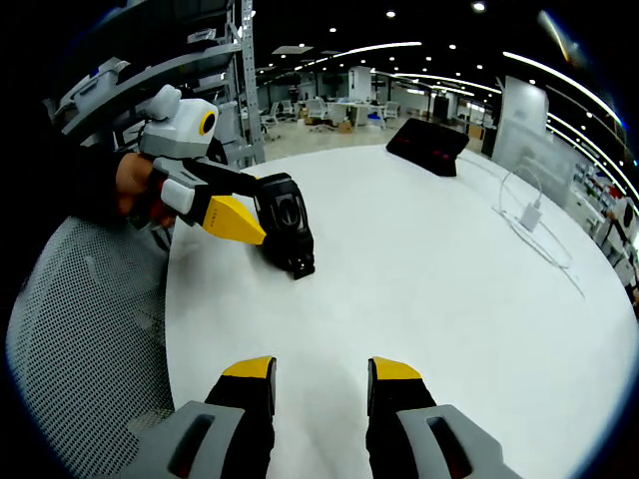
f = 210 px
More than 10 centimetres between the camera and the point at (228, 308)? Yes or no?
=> yes
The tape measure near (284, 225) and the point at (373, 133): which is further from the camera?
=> The point at (373, 133) is more distant.
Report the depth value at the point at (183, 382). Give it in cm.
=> Roughly 13.2 centimetres from the viewpoint.
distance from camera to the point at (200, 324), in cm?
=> I'd say 17.8 centimetres.
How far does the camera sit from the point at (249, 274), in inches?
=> Around 8.9 inches.
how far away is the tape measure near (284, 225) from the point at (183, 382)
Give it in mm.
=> Around 182 millimetres.
